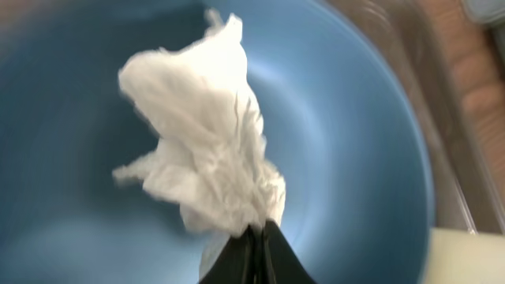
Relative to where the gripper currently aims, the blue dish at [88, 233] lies 8.0 centimeters to the left and 2.2 centimeters down.
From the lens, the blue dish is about 12.3 centimeters away.
